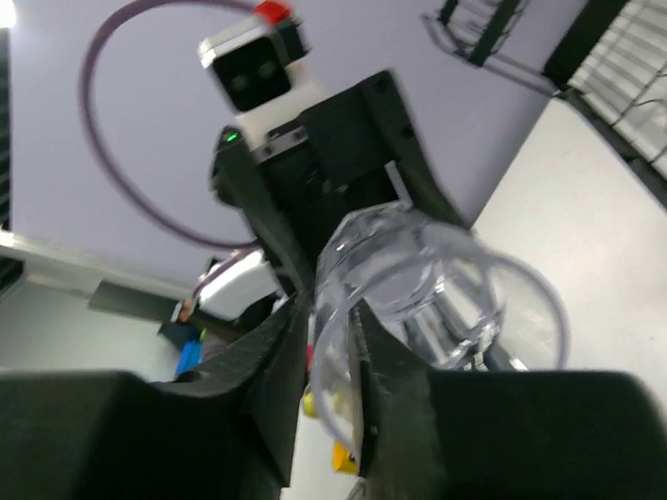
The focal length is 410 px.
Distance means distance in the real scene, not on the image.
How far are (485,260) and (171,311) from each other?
938mm

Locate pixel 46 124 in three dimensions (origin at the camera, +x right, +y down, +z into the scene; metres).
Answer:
(-0.523, -0.218, 0.716)

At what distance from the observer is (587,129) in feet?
1.867

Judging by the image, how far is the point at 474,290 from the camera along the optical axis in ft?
0.660

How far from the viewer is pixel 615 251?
0.467m

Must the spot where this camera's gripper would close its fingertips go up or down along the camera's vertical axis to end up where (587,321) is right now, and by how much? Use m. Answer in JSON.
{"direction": "down", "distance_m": 0.069}

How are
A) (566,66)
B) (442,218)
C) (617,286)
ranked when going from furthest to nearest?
(566,66) → (617,286) → (442,218)

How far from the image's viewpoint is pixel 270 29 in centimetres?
22.2

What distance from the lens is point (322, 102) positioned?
238 millimetres

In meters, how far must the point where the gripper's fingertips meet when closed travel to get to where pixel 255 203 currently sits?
0.093

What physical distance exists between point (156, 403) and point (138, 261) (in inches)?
37.07

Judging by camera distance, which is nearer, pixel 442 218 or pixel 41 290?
pixel 442 218

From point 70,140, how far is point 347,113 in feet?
2.323

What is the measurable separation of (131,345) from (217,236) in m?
2.452

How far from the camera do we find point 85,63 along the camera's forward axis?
25.93 inches

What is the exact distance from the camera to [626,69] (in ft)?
1.649

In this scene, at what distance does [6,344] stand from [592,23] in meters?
3.301

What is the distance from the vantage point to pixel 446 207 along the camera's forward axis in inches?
7.62

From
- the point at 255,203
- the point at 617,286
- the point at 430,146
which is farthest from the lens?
the point at 430,146

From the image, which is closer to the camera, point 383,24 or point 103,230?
point 383,24

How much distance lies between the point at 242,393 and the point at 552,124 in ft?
2.335

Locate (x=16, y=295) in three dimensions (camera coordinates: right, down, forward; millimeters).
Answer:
(-2260, 331, 2806)

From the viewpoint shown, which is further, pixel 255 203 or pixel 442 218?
pixel 255 203

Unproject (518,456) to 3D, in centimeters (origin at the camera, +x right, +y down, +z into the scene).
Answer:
(1.3, 1.5, 3.0)

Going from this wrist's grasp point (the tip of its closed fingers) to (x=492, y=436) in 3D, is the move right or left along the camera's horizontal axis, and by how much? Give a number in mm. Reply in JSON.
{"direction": "right", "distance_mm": 17}

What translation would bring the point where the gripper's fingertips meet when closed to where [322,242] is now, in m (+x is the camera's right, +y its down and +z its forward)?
(-0.007, -0.022, 0.101)

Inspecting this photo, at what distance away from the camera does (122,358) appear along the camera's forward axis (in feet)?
9.051
